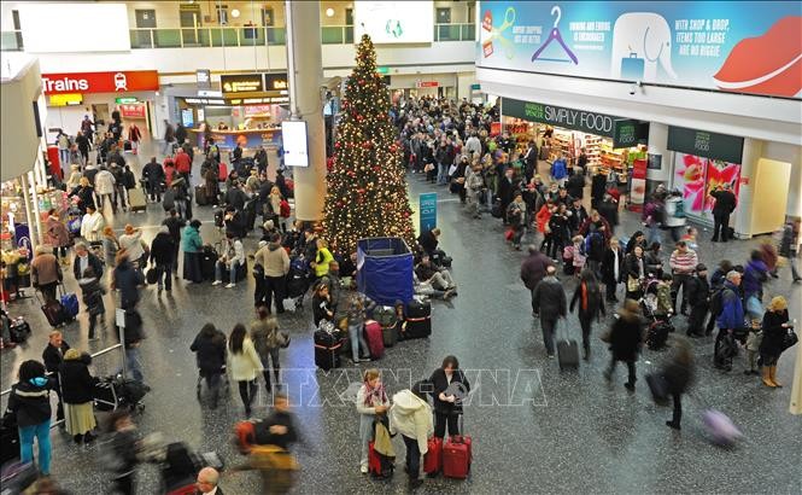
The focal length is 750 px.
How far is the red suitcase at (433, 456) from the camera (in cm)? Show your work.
Opposite edges: (433, 436), (431, 476)
Physical size: about 41.8 cm
Size in the image = sqrt((433 - 431)^2 + (476 - 436)^2) = 40 px
Distance = focal length * physical size / size in the image = 750 * 41.8 / 40 = 783.7 cm
